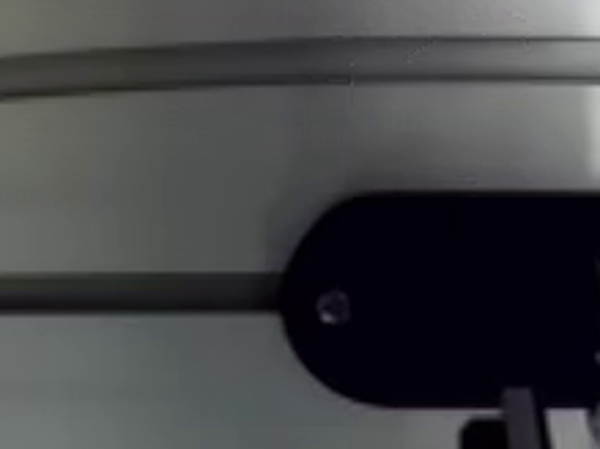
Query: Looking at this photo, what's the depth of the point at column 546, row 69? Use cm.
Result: The point at column 546, row 69 sits about 21.4 cm away.
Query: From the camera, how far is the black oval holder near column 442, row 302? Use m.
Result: I'd estimate 0.214 m.
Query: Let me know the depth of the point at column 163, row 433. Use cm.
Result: 24.3 cm from the camera.
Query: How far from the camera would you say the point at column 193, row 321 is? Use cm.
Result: The point at column 193, row 321 sits about 23.5 cm away.
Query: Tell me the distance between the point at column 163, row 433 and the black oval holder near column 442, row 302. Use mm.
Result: About 76 mm, straight-line.
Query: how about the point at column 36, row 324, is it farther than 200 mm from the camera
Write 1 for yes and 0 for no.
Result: 1
